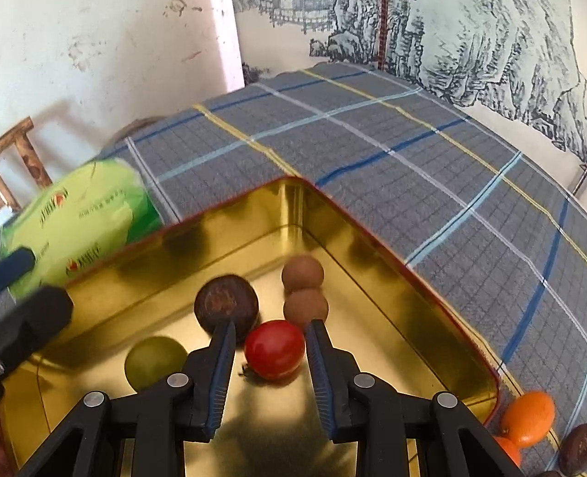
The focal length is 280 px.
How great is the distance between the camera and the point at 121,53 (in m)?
0.571

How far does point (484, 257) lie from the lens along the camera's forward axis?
0.635ft

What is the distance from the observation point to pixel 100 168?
17.1 centimetres

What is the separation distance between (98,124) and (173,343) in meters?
0.845

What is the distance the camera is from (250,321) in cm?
14.3

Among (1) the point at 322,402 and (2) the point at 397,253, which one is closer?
(1) the point at 322,402

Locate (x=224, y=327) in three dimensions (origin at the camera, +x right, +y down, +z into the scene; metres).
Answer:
(-0.026, 0.034, 0.103)

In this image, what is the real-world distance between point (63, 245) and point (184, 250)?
86mm

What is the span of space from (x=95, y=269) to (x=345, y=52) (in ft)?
2.168

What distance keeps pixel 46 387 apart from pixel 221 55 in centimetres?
100.5

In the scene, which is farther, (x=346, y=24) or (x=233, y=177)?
(x=346, y=24)

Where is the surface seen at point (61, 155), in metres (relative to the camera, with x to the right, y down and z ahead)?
(-0.683, -0.263, 0.607)

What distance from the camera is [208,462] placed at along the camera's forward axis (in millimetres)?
108

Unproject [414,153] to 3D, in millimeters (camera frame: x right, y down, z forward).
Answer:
(134, -93, 280)

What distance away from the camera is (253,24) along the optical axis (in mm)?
641

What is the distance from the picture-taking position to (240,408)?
12.9 centimetres

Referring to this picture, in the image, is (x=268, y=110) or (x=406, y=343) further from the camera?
(x=268, y=110)

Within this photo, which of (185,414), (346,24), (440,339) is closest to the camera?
(185,414)

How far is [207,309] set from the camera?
14.4cm

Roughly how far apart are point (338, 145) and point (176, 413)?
0.276 m

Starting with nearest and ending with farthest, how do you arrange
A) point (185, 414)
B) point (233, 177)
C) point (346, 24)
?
point (185, 414), point (233, 177), point (346, 24)

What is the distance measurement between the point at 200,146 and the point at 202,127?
0.046m

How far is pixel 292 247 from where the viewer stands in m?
0.195
